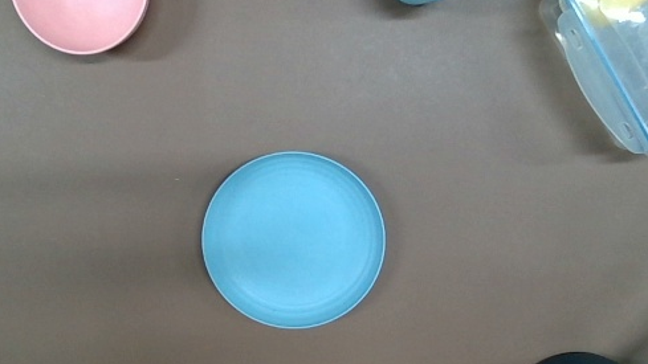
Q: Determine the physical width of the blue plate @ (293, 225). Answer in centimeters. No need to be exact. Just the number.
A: 20
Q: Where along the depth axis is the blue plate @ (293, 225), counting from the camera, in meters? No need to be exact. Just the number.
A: 0.57
